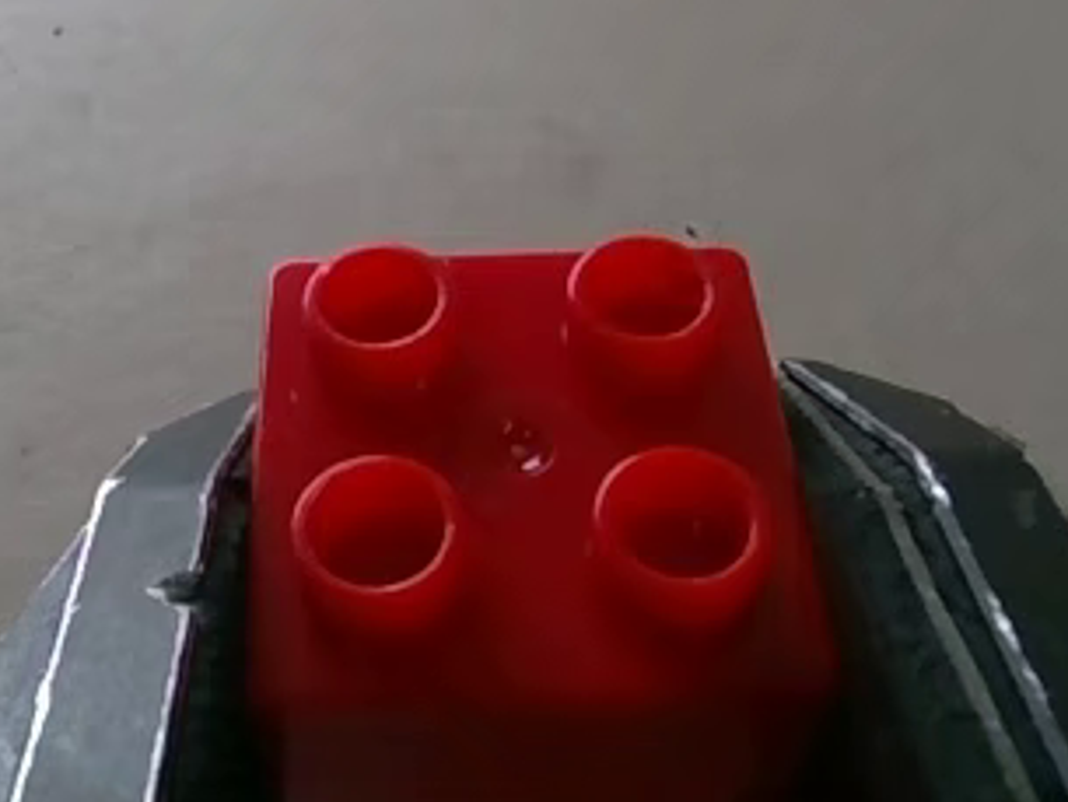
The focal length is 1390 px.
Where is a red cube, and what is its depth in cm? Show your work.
Pixel: (519, 555)
Endpoints: (252, 598), (812, 576)
Apparent span = sqrt((812 - 252)^2 + (598 - 576)^2) = 560 px
True span: about 2.9 cm
Distance from the camera = focal length * true span / apparent span = 1390 * 2.9 / 560 = 7.2 cm
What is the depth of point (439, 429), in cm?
7.8
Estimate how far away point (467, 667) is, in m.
0.069
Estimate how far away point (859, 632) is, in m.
0.067
